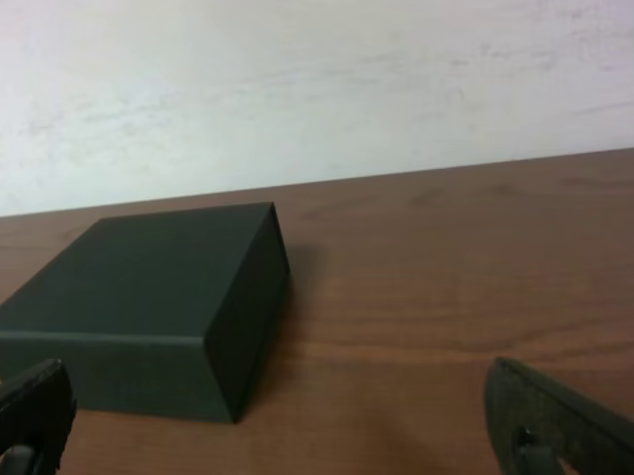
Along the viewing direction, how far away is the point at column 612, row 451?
6.5 cm
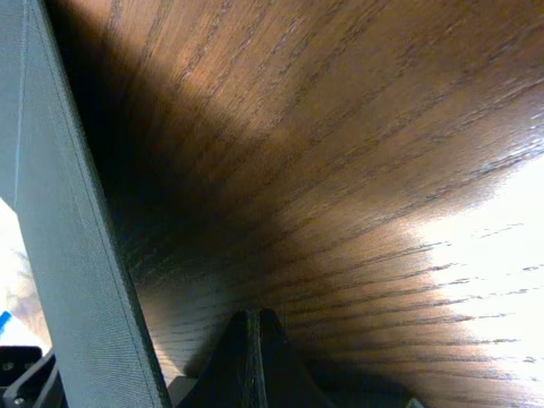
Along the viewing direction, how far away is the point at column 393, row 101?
6.8 cm
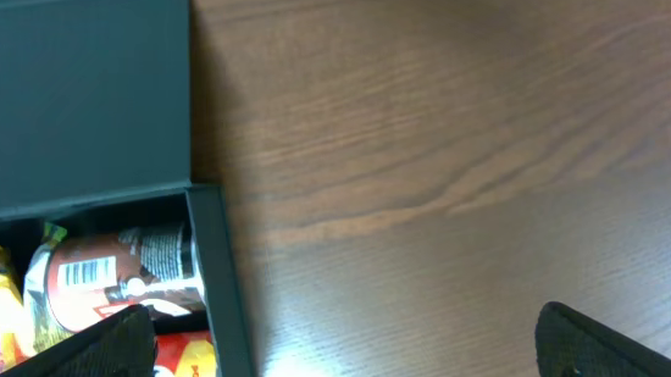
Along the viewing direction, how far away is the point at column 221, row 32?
32.2 cm
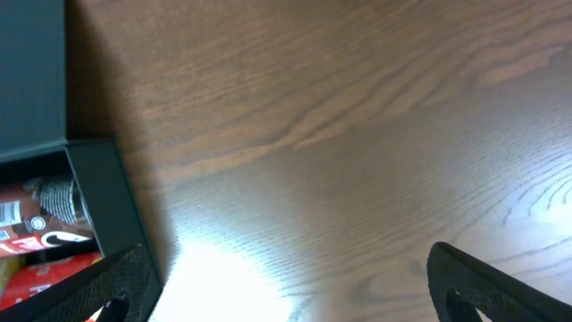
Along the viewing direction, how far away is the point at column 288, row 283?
34.6 cm
